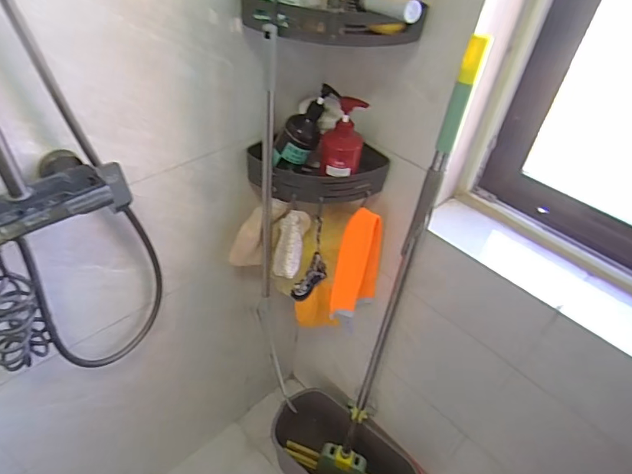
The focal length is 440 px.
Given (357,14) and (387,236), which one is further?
(387,236)

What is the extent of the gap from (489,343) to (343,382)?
2.150 ft

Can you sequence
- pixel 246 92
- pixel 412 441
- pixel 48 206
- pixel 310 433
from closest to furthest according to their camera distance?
pixel 48 206 → pixel 246 92 → pixel 412 441 → pixel 310 433

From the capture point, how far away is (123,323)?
2.914 ft

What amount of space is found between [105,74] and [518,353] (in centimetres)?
87.0

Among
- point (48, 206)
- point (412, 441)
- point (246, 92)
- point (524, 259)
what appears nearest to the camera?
point (48, 206)

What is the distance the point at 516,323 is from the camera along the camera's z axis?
33.30 inches

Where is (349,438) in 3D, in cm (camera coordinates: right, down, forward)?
(9.5, 59.4, 129.0)

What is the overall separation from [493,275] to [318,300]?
1.221 ft

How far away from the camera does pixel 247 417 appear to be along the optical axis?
1.54m

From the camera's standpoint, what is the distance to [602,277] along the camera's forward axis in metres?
0.88

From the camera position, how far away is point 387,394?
1.28 metres

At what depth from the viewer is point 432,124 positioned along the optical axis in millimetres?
763

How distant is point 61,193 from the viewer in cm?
57.0

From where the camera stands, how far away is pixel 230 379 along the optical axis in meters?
1.40

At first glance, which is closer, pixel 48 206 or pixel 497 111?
pixel 48 206

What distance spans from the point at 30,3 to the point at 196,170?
36.3cm

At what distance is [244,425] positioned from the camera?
151.9cm

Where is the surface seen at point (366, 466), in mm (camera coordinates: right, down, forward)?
(154, 708, 1354)

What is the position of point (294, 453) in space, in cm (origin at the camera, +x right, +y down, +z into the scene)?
(-7.1, 68.4, 137.0)

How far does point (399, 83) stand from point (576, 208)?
0.49m

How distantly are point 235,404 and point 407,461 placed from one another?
0.58 m

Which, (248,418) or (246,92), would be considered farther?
(248,418)
